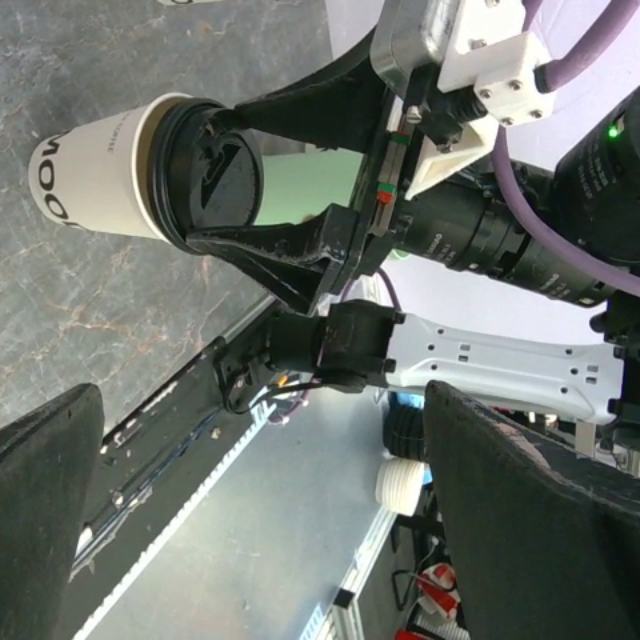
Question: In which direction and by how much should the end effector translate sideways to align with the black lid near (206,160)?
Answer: Best guess: 1.2 inches to the left.

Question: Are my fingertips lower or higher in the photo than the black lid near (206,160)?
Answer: The fingertips are lower in the photo.

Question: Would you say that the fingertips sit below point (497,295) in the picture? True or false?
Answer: True.

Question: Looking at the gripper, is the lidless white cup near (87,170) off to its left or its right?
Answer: Left.

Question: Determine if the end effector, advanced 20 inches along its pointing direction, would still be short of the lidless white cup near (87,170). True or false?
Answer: False.

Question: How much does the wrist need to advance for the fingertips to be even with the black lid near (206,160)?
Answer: It's 7.5 inches.

